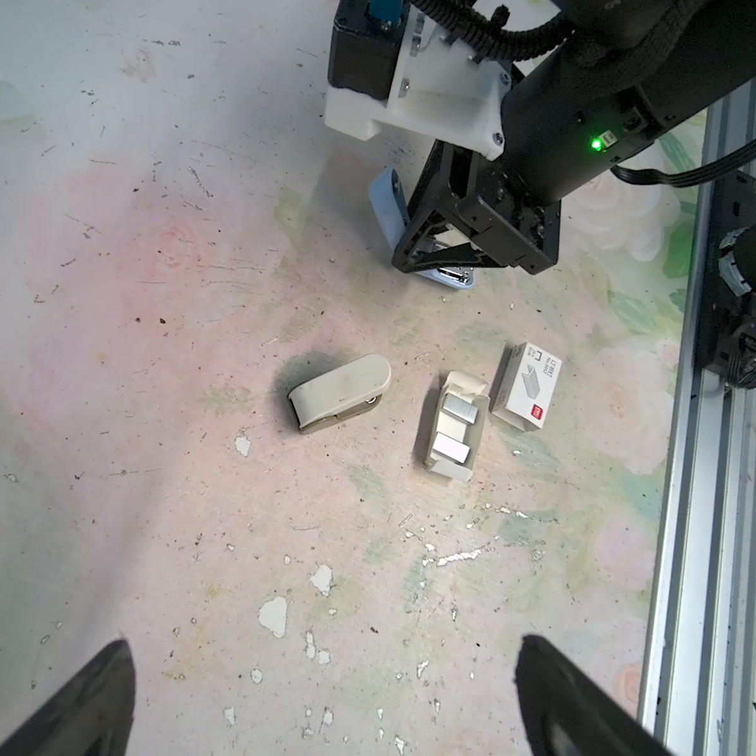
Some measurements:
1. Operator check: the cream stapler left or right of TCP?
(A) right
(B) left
A
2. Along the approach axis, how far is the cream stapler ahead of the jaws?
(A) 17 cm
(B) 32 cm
A
